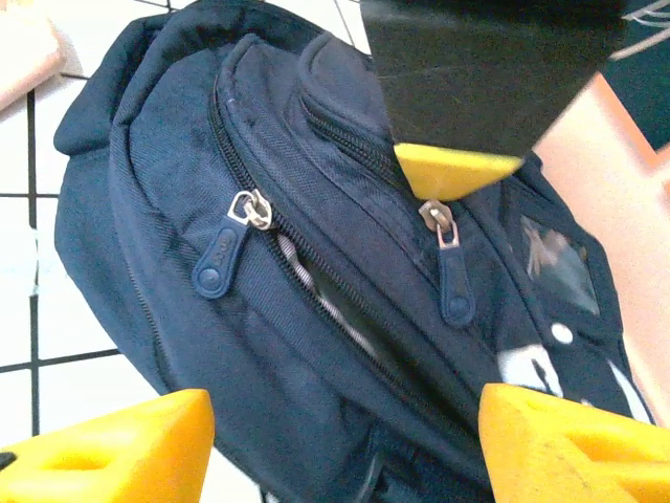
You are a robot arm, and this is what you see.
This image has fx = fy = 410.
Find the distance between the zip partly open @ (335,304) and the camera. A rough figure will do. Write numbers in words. Fifteen centimetres
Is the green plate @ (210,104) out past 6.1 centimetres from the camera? Not in view
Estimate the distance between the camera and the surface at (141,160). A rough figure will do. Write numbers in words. Sixteen centimetres
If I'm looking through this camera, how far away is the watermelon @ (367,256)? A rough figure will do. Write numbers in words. Not visible
